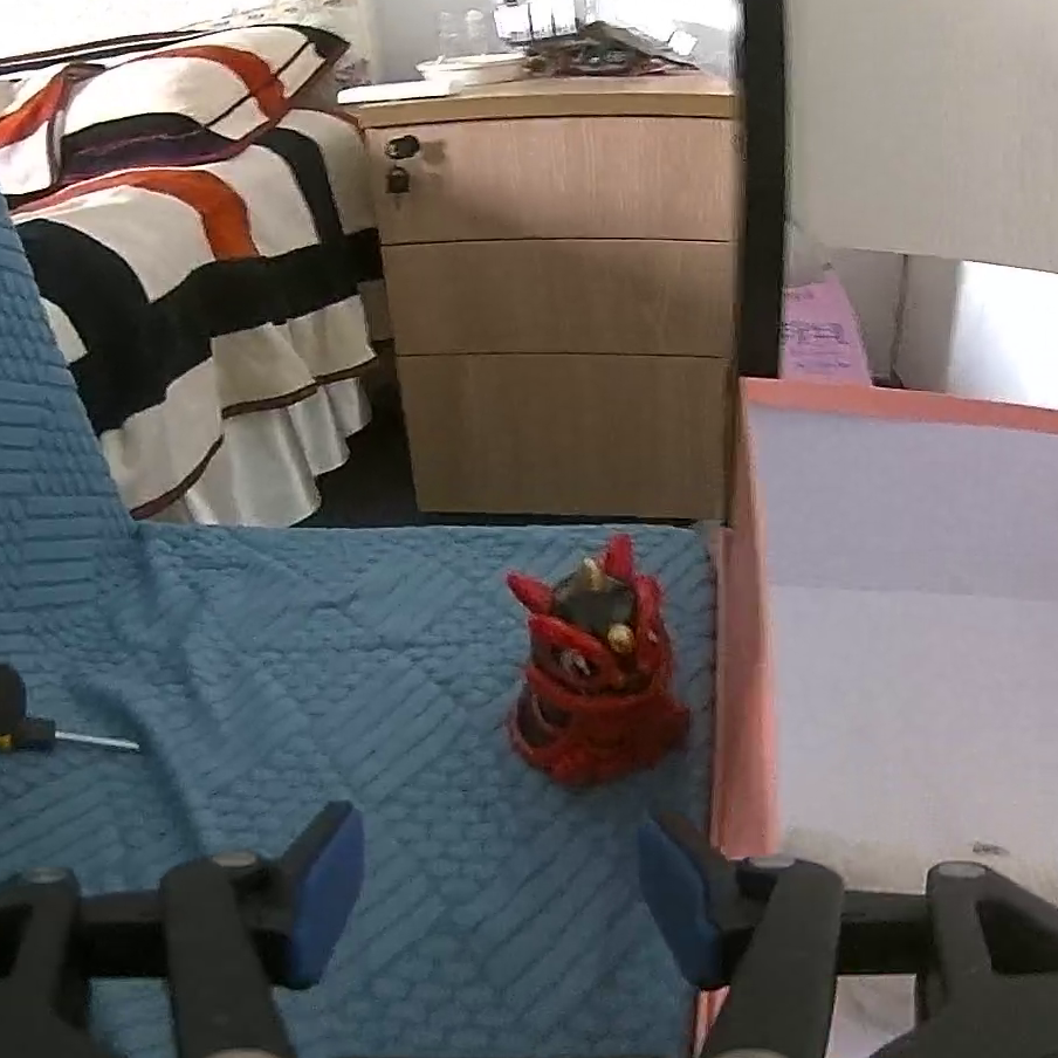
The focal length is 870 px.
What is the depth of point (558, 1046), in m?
0.26
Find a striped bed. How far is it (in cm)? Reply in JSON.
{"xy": [181, 241], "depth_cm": 66.7}
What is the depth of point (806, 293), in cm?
120.9
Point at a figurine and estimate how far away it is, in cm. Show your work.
Pixel: (590, 681)
Opposite edges: (524, 679), (672, 646)
Span in the image = √((672 - 524)² + (679 - 646)²) = 152 px
Physical span ≈ 5.8 cm
Distance = focal length × physical span / span in the image = 870 × 5.8 / 152 = 33.2 cm
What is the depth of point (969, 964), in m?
0.07
